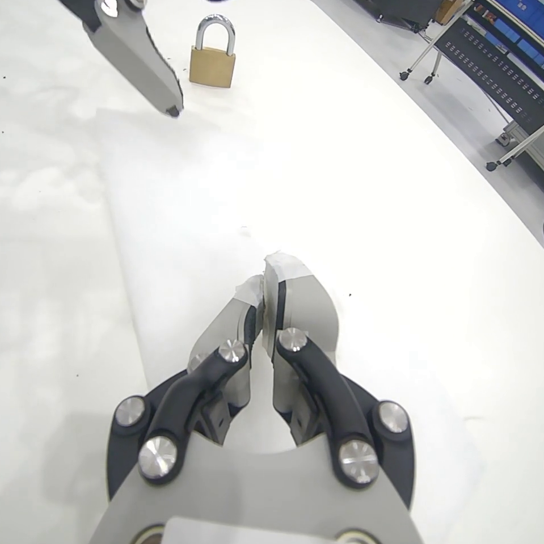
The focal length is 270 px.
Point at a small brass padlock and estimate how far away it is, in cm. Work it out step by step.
Position in the image: (211, 66)
Edges: (192, 47), (233, 52)
Size in the image = sqrt((233 - 192)^2 + (52 - 47)^2) = 41 px
Actual size: about 4.1 cm
Distance from the camera = focal length * actual size / size in the image = 270 * 4.1 / 41 = 27.0 cm
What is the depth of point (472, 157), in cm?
209.3
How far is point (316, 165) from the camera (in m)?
0.274
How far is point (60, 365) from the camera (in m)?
0.146
